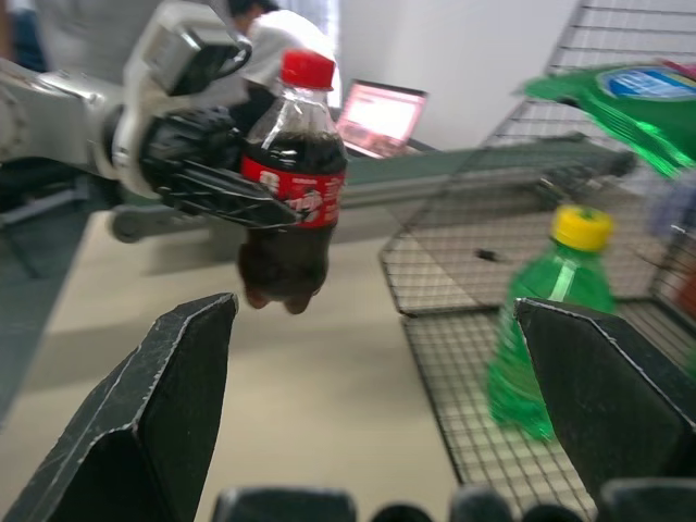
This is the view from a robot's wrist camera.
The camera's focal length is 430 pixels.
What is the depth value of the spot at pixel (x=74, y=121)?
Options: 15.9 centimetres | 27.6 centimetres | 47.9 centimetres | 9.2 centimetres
27.6 centimetres
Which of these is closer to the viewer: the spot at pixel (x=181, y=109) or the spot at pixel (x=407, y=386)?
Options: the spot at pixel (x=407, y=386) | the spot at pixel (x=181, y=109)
the spot at pixel (x=181, y=109)
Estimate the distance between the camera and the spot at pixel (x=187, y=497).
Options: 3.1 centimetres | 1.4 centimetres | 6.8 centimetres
6.8 centimetres
